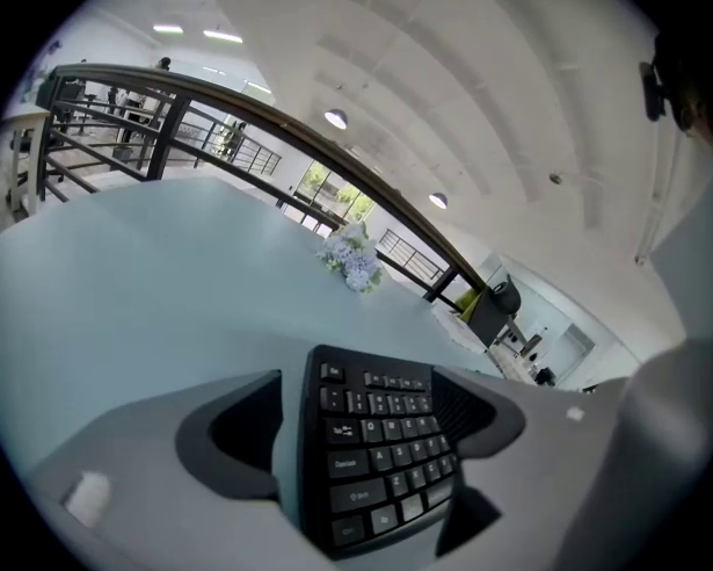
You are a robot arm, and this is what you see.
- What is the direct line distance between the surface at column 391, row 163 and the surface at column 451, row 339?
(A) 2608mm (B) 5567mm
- (B)
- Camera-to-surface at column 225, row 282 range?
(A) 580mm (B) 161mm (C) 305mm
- (B)
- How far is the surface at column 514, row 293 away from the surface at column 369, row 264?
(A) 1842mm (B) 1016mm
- (B)
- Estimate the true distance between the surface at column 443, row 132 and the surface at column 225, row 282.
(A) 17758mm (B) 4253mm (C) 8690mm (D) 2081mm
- (B)
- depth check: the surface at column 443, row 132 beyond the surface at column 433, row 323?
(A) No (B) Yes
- (B)
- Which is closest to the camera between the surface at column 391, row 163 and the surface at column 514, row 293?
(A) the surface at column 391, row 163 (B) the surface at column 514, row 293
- (B)
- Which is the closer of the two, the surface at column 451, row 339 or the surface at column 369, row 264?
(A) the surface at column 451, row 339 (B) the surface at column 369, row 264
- (B)
